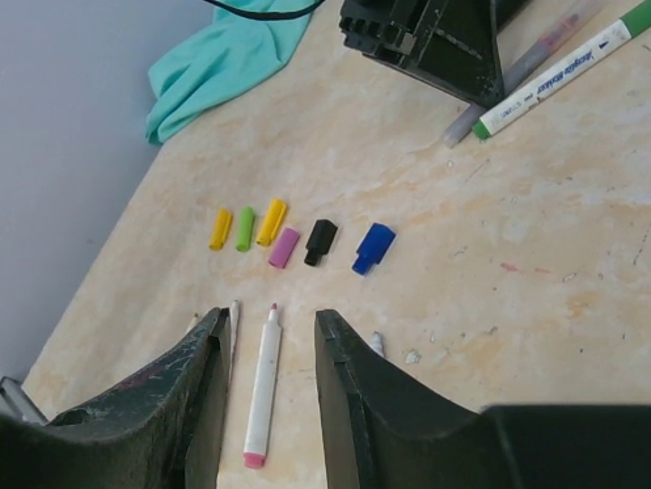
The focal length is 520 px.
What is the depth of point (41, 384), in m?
0.583
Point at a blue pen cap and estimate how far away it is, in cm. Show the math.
Position in the image: (381, 235)
Opposite edges: (358, 273), (386, 227)
Apparent size = sqrt((386 - 358)**2 + (273 - 227)**2) = 54 px
Real size ~ 3.3 cm
Depth = focal length * real size / apparent size = 520 * 3.3 / 54 = 31.8 cm
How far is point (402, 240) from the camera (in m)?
0.319
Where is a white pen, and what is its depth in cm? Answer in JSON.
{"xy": [256, 445], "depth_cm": 30.3}
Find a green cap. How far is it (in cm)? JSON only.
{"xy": [646, 15], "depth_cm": 27.1}
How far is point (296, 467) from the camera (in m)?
0.286
